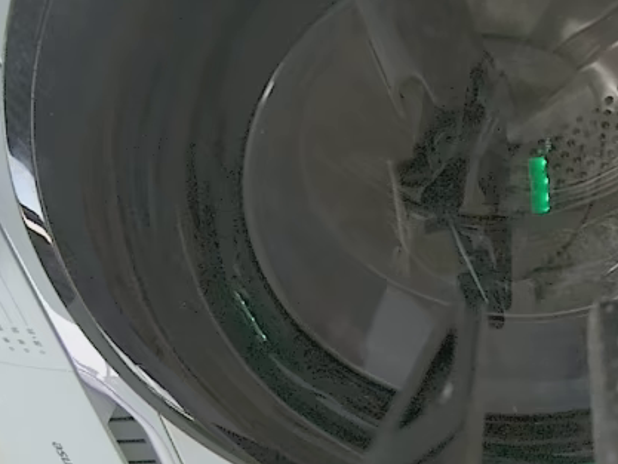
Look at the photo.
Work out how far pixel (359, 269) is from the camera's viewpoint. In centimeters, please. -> 43.5
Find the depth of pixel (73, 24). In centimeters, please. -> 31.5
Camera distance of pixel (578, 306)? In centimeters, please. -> 43.6
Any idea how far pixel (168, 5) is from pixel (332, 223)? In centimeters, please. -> 14.6
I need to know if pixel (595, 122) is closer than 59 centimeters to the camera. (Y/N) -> Y
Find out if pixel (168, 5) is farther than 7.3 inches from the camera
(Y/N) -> Y
